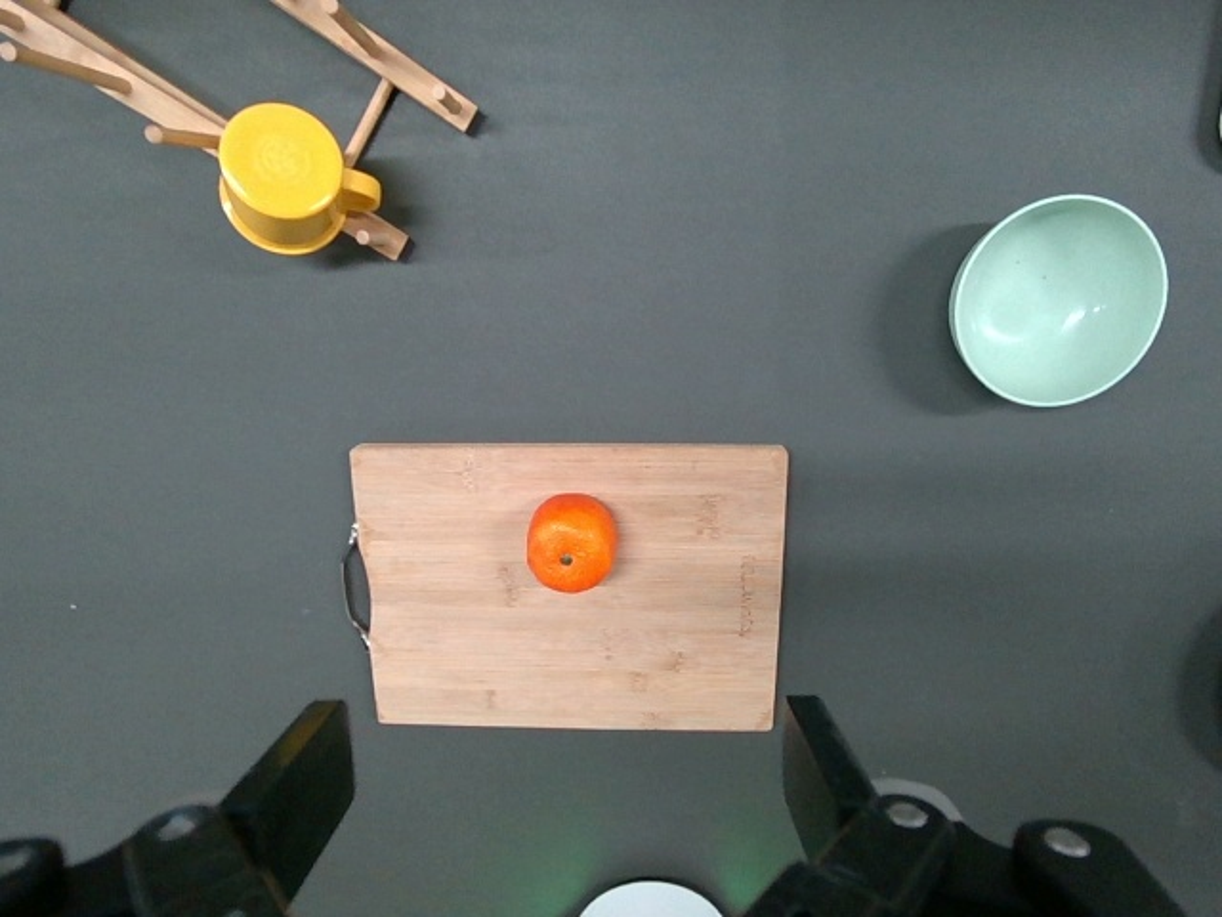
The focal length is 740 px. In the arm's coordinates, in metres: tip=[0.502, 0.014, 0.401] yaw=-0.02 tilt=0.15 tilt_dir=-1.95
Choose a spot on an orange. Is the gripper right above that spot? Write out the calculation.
Orange: pixel (569, 535)
Where the gripper would land: (630, 428)
Gap right in the image: about -0.042 m
Gap up in the image: about -0.064 m
Image right, in the arm's axes = (cos(yaw), sin(yaw)) = (cos(-0.02), sin(-0.02)) = (1.000, -0.020)
Image up, in the arm's axes = (-sin(yaw), cos(yaw)) = (0.020, 1.000)
Move = gap right * image right + gap up * image up = -0.042 * (1.000, -0.020) + (-0.064) * (0.020, 1.000) = (-0.043, -0.063) m
New position = tip + move = (0.502, 0.014) + (-0.043, -0.063) = (0.459, -0.049) m
Distance to move = sqrt((-0.043)^2 + (-0.063)^2) = 0.076 m
Lined up (within 0.02 m)? 0.076 >= 0.02, so no
